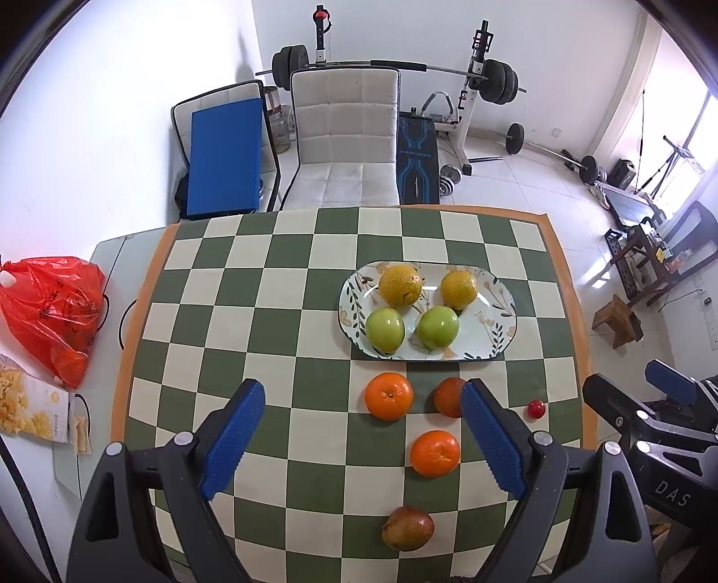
the tangerine seen at (390,393) est. width = 6.1 centimetres
nearer item, the tangerine seen at (390,393) vs the oval floral plate seen at (487,324) = the tangerine
